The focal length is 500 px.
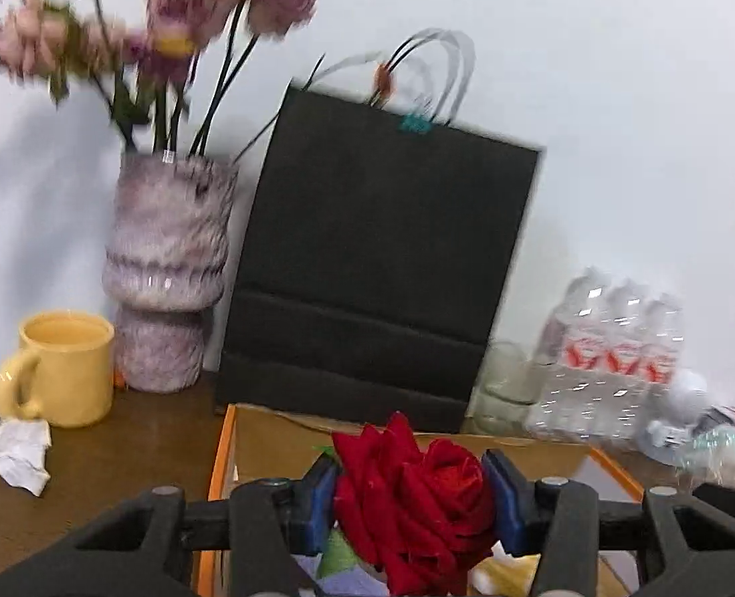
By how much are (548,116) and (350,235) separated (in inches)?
11.44

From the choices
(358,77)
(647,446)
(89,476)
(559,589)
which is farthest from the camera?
(647,446)

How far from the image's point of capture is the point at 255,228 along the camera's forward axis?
449 millimetres

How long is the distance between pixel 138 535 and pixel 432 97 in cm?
54.0

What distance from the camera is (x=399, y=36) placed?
0.514 m

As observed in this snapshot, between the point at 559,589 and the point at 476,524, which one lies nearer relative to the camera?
the point at 559,589

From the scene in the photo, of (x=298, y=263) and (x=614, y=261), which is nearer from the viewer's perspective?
(x=298, y=263)

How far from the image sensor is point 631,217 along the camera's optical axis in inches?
22.56

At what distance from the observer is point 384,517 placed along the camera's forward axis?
0.118 m

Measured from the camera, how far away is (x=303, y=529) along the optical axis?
95 millimetres

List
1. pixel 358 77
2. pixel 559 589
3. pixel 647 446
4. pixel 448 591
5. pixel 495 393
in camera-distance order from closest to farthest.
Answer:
pixel 559 589 → pixel 448 591 → pixel 358 77 → pixel 495 393 → pixel 647 446

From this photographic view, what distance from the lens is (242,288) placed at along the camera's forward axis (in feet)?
1.504

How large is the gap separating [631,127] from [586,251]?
6.91 inches

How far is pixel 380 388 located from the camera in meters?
0.484

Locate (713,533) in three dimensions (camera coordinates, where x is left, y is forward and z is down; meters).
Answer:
(-0.064, 0.069, 0.043)

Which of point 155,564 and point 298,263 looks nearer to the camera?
point 155,564

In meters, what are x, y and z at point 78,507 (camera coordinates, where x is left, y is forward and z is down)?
(0.211, 0.292, 0.143)

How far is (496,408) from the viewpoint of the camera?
55.5 centimetres

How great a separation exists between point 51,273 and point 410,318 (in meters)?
0.465

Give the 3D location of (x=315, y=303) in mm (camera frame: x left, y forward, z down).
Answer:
(49, 468, 5)

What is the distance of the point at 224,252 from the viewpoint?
49.5cm

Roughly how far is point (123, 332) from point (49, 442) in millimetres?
158

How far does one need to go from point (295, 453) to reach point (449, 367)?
0.182 m
